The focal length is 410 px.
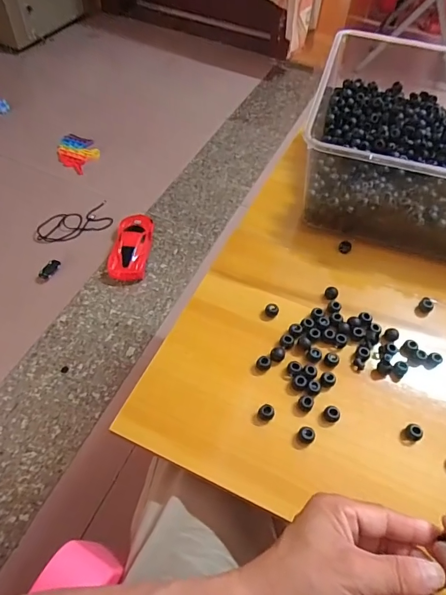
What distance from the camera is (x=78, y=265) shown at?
1264 millimetres

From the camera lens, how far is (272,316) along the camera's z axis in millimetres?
469

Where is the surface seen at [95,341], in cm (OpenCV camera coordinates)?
(-31.5, 10.8, 100.8)

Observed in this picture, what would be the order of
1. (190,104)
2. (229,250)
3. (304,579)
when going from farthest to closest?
(190,104) > (229,250) > (304,579)

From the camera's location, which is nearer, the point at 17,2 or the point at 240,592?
the point at 240,592

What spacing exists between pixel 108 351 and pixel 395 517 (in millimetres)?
811

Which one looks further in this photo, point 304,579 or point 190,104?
point 190,104

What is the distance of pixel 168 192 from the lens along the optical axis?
1.368 metres

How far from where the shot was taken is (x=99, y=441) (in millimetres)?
845

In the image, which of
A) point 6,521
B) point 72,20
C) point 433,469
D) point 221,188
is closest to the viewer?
point 433,469

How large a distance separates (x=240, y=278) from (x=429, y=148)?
1.056ft

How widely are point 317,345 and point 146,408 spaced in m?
0.193

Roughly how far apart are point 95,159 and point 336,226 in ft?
3.849

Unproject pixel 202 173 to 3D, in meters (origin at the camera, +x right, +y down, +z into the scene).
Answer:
(-0.073, -0.434, 1.426)

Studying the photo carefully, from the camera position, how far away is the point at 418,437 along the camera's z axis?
38.8cm

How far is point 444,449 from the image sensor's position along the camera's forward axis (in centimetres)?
39.1

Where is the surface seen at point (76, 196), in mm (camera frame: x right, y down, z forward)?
(-487, -337, 1360)

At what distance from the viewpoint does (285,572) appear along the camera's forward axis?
0.252 meters

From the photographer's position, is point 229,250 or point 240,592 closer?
point 240,592

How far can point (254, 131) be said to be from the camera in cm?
159.6

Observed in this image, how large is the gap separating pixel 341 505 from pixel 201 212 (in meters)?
1.100

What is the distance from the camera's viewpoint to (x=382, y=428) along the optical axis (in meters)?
0.403

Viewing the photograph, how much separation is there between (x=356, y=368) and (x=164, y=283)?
0.769 m
